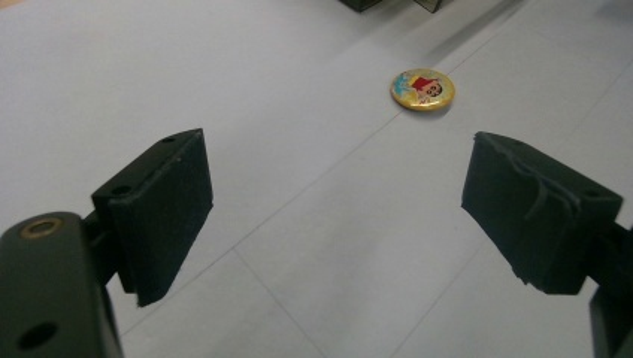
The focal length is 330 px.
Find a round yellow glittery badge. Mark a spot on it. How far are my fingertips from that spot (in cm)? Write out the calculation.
Where the fingertips would meet: pixel (330, 165), depth ≈ 10.8 cm
Round yellow glittery badge: pixel (423, 88), depth ≈ 22.7 cm
Forward = object depth − fingertip depth = 22.7 − 10.8 = 11.9 cm
Right of the fingertips ≈ 7.0 cm
Down from the fingertips ≈ -5.9 cm
Total distance = √(forward² + right² + down²) = √(11.9² + 7.0² + (-5.9)²) = 15.0 cm
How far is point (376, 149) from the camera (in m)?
0.208
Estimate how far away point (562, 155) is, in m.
0.212
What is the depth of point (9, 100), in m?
0.220
